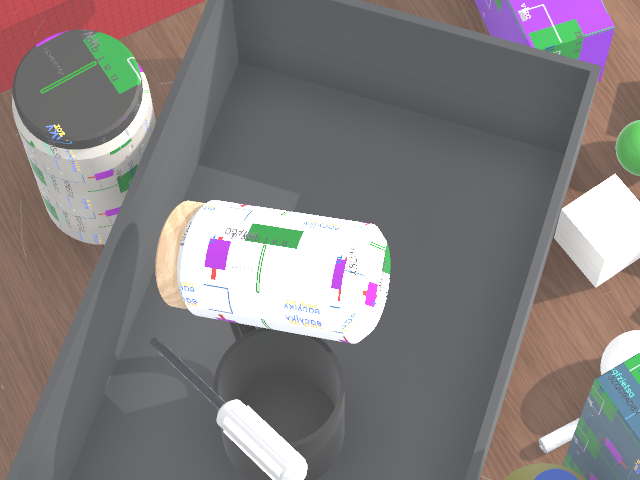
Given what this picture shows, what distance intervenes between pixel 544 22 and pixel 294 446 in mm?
352

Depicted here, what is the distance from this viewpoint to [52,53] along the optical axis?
3.564ft

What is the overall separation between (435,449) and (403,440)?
0.071 feet

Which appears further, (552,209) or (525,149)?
(525,149)

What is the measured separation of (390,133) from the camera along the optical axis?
1229 millimetres

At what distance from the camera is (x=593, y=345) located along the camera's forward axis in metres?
1.16

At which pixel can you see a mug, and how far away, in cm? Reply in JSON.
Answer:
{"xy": [285, 394], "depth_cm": 114.3}

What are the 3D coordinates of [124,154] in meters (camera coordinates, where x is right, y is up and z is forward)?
(-0.124, 0.054, 1.092)

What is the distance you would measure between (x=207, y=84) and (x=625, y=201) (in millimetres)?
295

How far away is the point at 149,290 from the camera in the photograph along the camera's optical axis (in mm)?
1180

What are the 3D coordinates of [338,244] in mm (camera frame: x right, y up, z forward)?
(11, -3, 1017)

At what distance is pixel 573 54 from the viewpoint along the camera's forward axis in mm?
1196

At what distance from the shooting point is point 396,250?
119.0 cm

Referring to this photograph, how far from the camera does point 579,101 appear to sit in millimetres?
1151

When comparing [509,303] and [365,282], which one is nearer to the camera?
[365,282]

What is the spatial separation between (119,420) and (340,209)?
213 mm

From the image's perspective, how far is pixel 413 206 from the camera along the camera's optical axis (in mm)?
1204
